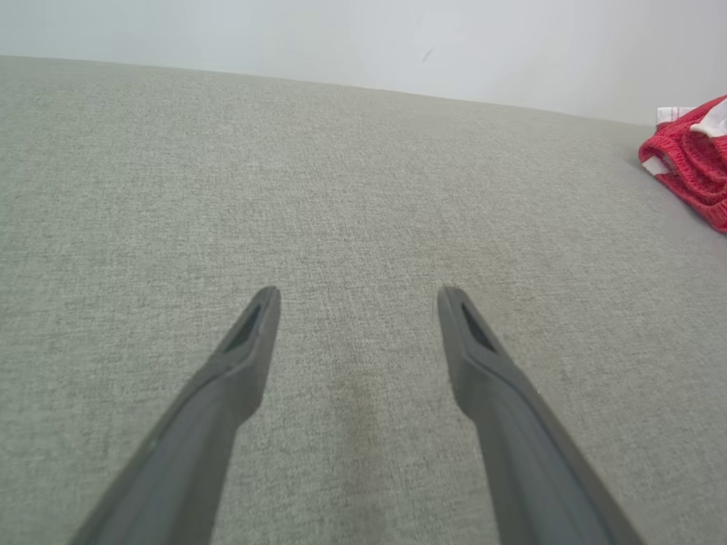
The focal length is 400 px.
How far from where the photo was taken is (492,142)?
0.31 metres

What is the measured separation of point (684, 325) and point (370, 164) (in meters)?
0.19

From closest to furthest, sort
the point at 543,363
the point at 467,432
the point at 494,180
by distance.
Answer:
the point at 467,432 → the point at 543,363 → the point at 494,180

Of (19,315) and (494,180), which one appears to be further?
(494,180)

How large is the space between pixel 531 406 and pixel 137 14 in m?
0.54

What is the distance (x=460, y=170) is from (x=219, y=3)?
0.37 meters

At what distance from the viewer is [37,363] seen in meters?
0.12

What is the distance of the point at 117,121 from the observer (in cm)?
22.1

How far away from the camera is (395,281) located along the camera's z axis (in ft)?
0.59

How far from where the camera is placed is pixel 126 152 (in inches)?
7.88

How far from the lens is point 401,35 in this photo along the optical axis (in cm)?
50.9

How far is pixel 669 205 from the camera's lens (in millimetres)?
305

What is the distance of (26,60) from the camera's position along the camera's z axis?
27.6 centimetres

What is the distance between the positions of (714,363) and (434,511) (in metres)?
0.17

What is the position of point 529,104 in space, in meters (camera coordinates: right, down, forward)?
(0.271, -0.275, 0.644)

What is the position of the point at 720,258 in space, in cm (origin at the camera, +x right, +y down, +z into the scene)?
(24.3, -1.0, 26.8)

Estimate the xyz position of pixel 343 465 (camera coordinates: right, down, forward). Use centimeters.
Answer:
(-0.7, 6.1, 12.7)

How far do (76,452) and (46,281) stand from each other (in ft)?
0.22

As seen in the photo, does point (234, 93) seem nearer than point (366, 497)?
No

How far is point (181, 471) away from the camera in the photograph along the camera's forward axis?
2.40 inches

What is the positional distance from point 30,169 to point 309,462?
185mm

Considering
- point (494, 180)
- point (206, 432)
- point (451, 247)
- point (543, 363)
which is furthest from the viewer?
point (494, 180)
